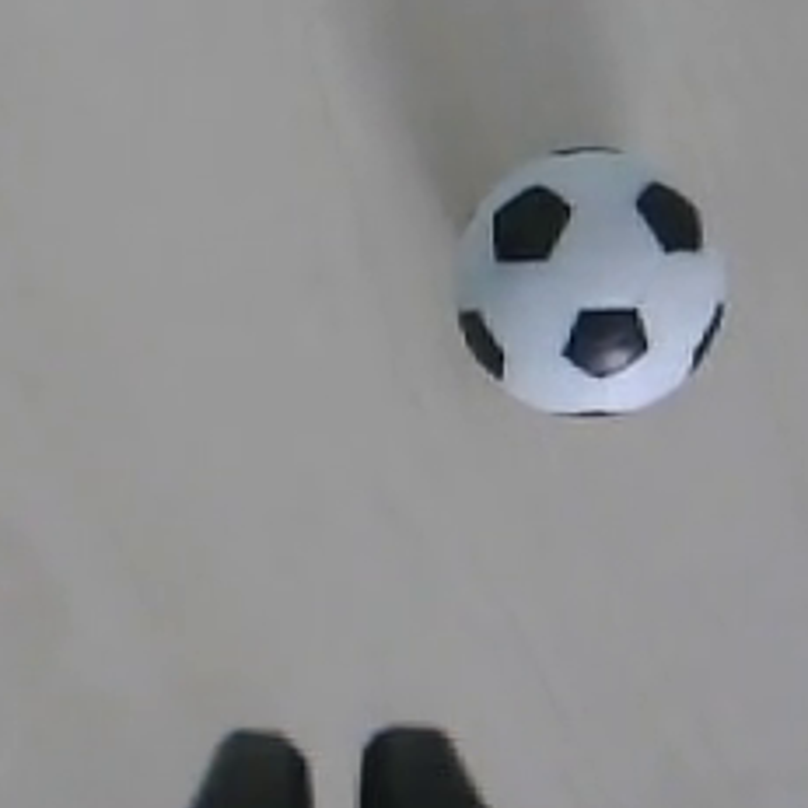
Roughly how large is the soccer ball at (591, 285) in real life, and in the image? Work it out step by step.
Real size ~ 3.4 cm
Endpoints: (591, 145), (591, 414)
Size in pixels = 414 - 145 = 269 px
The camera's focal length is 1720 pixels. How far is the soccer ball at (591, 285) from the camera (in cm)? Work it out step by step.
Distance from the camera = focal length * real size / size in pixels = 1720 * 3.4 / 269 = 21.7 cm
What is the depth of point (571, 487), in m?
0.245
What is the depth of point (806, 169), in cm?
24.6
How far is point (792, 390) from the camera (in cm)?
24.5
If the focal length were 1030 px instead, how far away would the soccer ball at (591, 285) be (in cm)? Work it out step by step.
Distance from the camera = focal length * real size / size in pixels = 1030 * 3.4 / 269 = 13.0 cm
